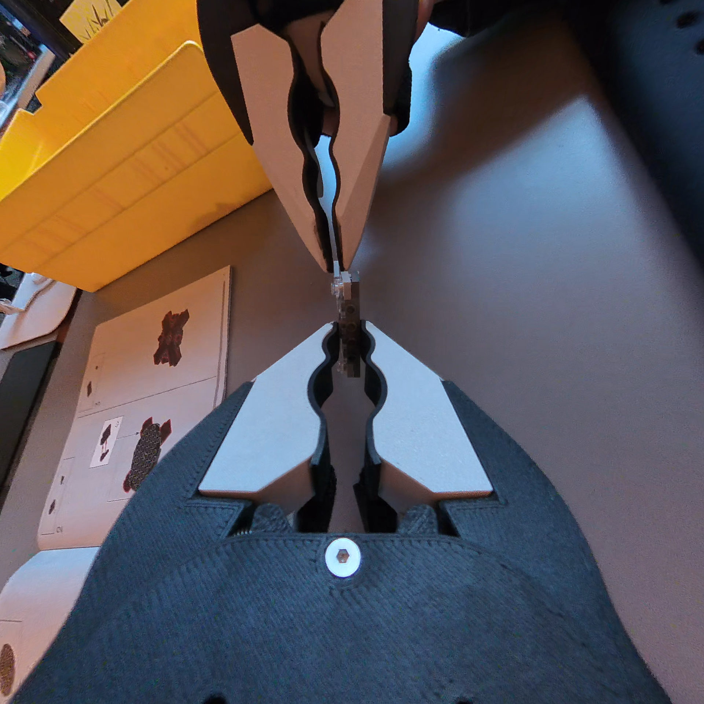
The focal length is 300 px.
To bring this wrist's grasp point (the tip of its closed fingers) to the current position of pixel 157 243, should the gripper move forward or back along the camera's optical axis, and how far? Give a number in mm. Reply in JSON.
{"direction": "forward", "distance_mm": 136}

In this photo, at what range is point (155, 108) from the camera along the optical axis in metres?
0.189

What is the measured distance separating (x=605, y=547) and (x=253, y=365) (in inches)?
7.70

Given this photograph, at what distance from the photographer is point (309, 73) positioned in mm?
144

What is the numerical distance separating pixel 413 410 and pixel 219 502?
5.3 centimetres

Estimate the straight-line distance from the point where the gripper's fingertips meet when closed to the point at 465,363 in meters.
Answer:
0.061

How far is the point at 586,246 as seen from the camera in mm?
143

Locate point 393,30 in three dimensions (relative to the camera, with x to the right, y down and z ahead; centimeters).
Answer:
(1.6, -12.3, 11.3)

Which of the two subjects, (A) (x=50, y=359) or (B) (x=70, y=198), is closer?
(B) (x=70, y=198)

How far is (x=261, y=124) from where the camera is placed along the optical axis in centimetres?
13.0

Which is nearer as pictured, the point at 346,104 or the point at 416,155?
the point at 346,104

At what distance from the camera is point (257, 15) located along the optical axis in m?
0.124

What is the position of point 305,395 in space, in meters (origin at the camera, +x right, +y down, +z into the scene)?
(-0.014, 0.013, 0.090)

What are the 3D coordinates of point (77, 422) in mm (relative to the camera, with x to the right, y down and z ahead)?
(-242, 62, 261)

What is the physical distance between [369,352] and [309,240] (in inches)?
2.61

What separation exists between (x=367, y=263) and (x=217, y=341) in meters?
0.127

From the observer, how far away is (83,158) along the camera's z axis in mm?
206

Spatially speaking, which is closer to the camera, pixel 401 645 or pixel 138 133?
pixel 401 645

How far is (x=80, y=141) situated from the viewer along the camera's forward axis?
0.196m

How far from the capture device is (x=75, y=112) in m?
0.336

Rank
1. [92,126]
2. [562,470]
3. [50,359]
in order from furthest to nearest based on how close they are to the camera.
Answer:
[50,359]
[92,126]
[562,470]

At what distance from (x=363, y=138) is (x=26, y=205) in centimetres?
27.7

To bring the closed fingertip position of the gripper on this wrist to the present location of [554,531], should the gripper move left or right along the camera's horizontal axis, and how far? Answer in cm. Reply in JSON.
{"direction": "right", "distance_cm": 4.0}

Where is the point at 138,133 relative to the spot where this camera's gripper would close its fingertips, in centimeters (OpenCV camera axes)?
(-14.4, -13.4, 4.7)

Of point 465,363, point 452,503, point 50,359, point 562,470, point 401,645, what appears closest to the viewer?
point 401,645

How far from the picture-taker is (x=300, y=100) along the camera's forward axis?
13.5 centimetres
